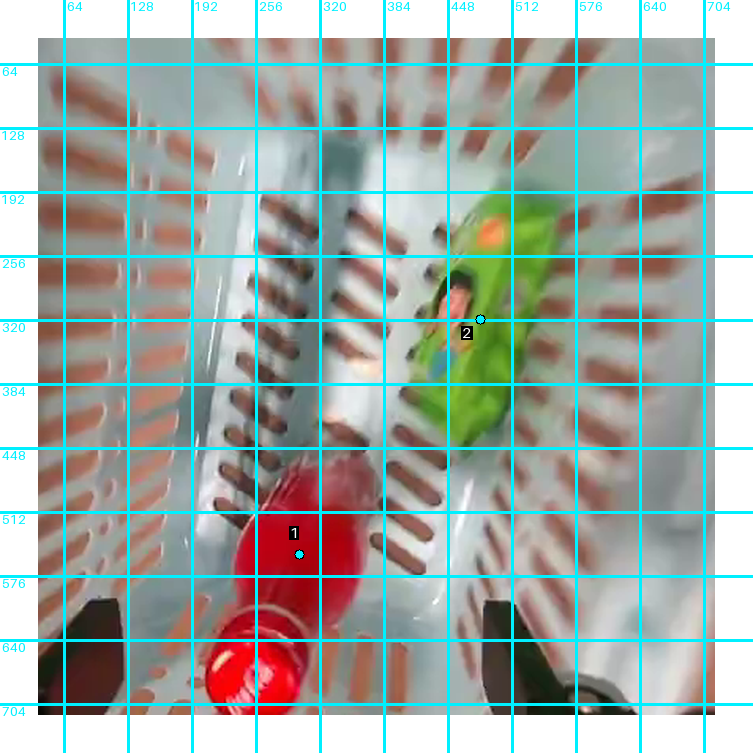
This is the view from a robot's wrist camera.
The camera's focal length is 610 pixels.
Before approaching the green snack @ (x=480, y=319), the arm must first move 0.07 m to the right and 0.07 m up.
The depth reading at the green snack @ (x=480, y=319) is 0.28 m.
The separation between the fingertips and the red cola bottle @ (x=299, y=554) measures 0.05 m.
